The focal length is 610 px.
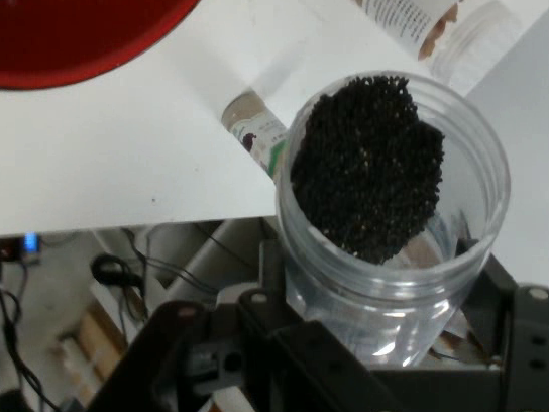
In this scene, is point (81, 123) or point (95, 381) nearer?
point (81, 123)

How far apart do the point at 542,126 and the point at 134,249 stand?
2.301 feet

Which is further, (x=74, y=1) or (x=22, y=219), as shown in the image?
(x=22, y=219)

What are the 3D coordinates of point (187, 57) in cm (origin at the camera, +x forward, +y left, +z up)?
(41.2, 5.9, 10.1)

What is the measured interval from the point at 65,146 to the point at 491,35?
287mm

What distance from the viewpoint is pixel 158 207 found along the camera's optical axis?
1.767 ft

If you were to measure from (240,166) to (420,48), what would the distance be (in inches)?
8.69

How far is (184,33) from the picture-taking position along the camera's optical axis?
1.289ft

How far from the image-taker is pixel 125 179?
18.61 inches

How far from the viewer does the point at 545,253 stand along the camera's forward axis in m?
1.142

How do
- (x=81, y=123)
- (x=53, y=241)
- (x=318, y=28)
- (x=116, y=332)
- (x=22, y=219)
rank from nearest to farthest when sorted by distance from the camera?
(x=81, y=123) < (x=22, y=219) < (x=318, y=28) < (x=53, y=241) < (x=116, y=332)

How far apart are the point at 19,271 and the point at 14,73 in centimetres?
137.8

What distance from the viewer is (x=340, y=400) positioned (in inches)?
3.94

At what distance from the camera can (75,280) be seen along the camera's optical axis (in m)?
1.675

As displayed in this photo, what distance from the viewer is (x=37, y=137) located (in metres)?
0.379

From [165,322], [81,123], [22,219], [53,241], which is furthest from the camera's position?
[53,241]

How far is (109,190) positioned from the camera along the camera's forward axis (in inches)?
18.46

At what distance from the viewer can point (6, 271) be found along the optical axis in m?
1.477

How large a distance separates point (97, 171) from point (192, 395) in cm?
32.9

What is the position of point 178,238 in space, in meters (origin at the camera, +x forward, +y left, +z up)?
(1.762, 0.278, -0.095)

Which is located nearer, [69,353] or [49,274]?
[49,274]

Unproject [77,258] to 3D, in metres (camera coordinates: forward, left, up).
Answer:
(1.603, 0.515, -0.136)

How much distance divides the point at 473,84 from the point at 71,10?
0.954 ft
